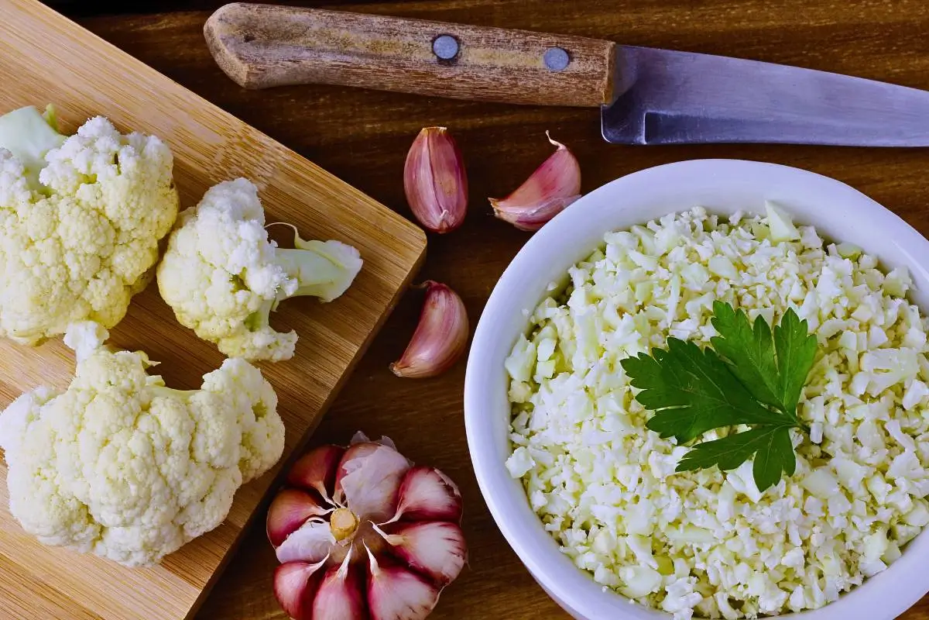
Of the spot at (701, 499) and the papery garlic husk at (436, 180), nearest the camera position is the spot at (701, 499).
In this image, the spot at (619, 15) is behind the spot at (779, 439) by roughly 0.082 m.
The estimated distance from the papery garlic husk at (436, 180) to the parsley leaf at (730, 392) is 0.110 m.
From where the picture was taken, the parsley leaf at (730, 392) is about 0.340 m away.
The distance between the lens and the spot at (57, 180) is 0.366 m.
